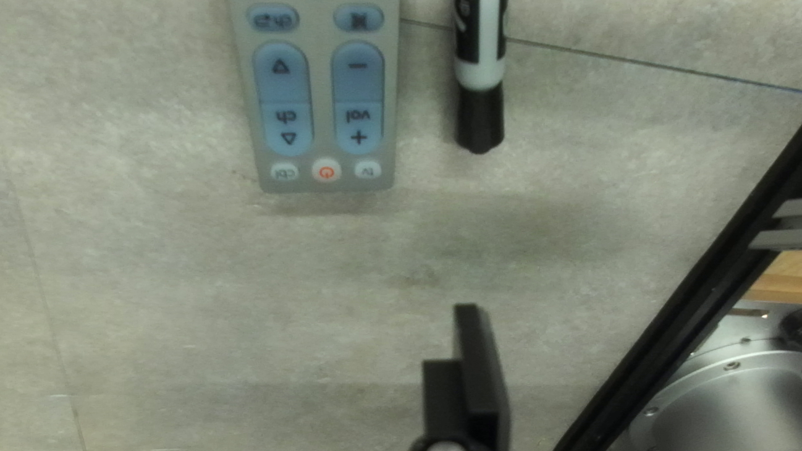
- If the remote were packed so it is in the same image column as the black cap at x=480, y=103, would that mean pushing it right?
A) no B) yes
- B
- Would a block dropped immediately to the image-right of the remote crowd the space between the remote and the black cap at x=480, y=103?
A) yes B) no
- A
